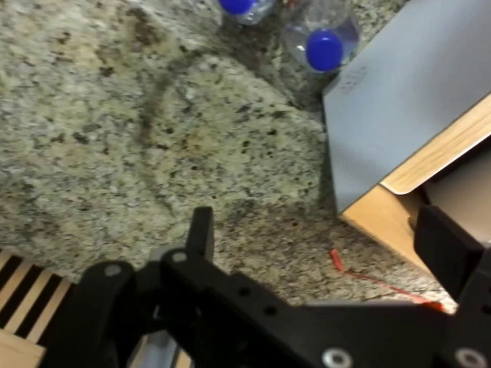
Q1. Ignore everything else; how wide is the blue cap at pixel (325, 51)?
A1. 2.9cm

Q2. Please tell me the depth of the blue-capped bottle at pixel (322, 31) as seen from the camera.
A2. 30.7cm

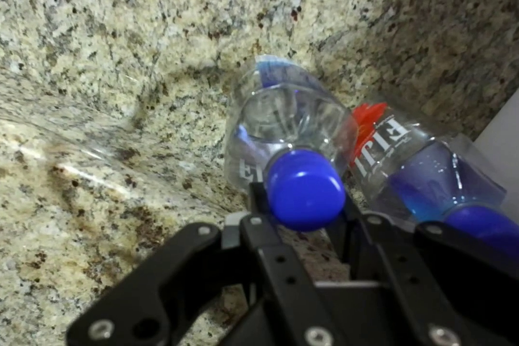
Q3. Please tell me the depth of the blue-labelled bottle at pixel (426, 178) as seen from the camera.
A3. 17.9cm

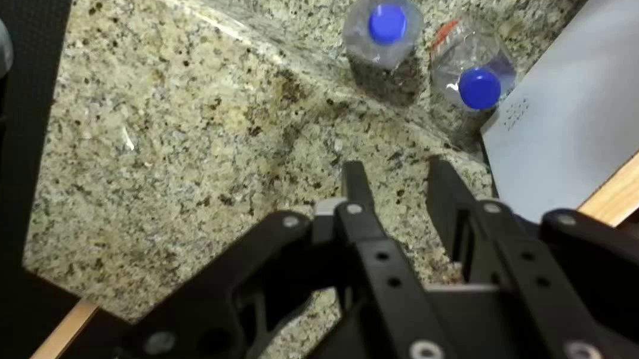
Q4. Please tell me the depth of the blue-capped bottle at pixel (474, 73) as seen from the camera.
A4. 34.3cm

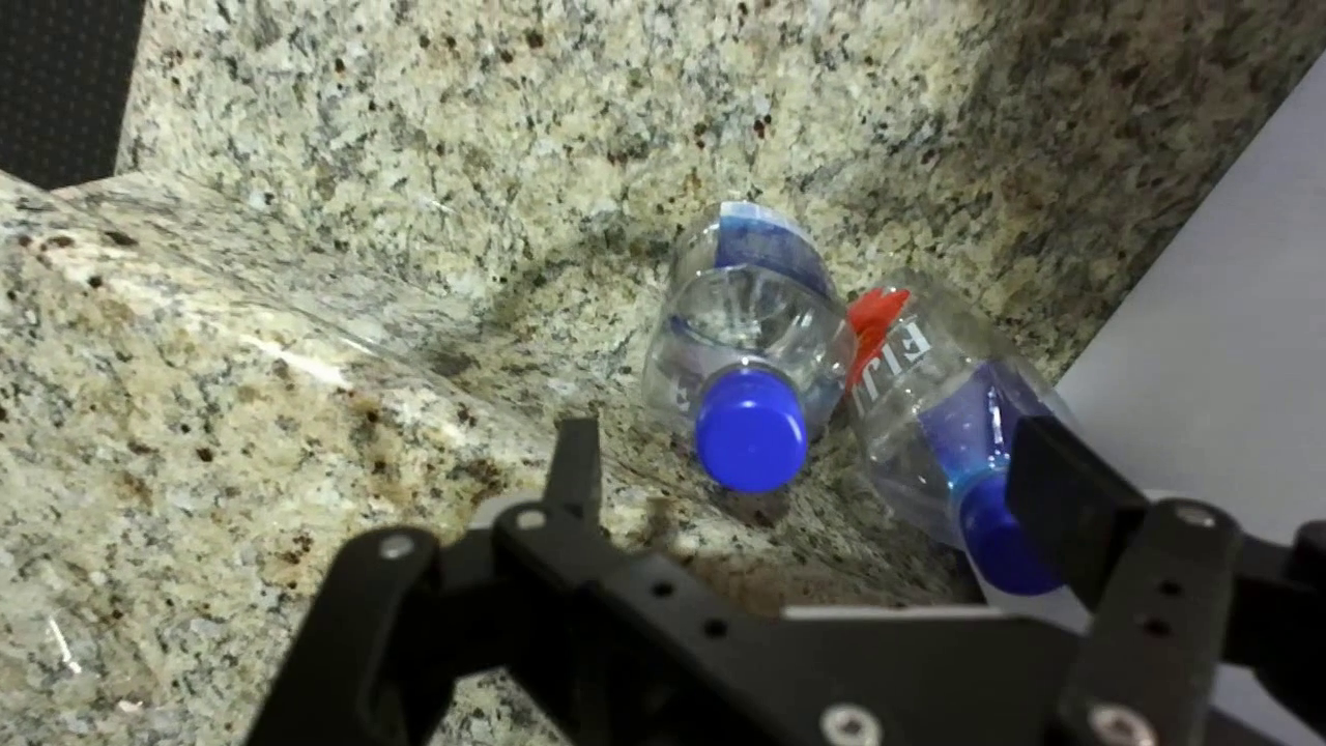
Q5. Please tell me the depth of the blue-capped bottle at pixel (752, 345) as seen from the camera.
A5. 22.8cm

